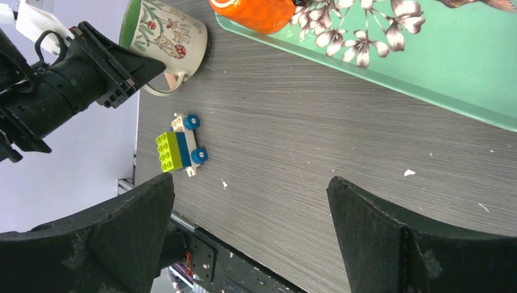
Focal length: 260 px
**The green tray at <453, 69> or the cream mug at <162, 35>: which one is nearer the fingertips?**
green tray

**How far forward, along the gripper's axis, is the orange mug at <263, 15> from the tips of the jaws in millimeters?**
253

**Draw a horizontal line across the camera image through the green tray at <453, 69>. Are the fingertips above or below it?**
below

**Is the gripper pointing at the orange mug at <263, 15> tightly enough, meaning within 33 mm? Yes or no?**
yes

